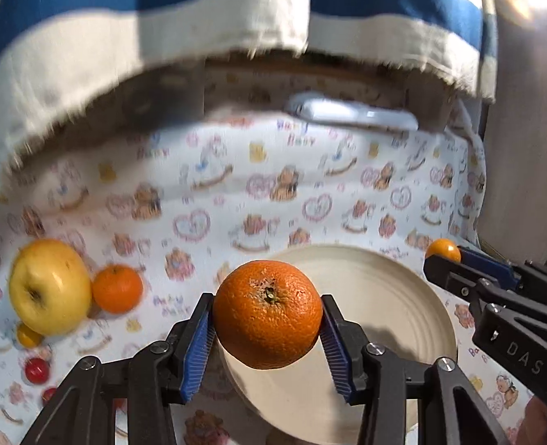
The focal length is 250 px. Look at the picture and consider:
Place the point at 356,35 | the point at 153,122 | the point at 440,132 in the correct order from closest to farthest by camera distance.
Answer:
the point at 153,122 < the point at 356,35 < the point at 440,132

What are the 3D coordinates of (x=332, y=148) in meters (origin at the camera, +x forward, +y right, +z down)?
(0.238, 0.059, -0.074)

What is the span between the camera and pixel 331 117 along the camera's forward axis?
221 mm

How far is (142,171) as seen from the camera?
18.7 cm

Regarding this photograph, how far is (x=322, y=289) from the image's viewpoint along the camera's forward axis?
23.1 centimetres

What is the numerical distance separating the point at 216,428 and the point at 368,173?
0.284m

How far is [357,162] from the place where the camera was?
25.7 cm

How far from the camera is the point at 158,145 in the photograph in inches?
7.25

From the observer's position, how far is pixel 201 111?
21.7 centimetres

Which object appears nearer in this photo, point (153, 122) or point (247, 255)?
point (153, 122)

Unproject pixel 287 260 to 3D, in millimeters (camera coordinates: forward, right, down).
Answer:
(241, 14, 37)

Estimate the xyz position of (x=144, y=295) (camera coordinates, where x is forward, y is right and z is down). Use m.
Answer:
(0.218, -0.128, 0.071)

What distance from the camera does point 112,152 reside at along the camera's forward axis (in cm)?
17.2

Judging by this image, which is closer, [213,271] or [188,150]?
[188,150]

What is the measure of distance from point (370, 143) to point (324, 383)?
23.3 centimetres

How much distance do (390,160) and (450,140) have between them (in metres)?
0.139

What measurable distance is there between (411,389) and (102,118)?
34.7cm

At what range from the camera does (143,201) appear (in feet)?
0.660

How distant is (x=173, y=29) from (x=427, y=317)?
30.9cm

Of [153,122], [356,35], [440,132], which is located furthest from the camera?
[440,132]

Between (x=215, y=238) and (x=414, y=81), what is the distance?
344 millimetres

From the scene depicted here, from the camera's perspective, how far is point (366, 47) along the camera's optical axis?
20.7cm

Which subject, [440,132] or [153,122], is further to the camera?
[440,132]
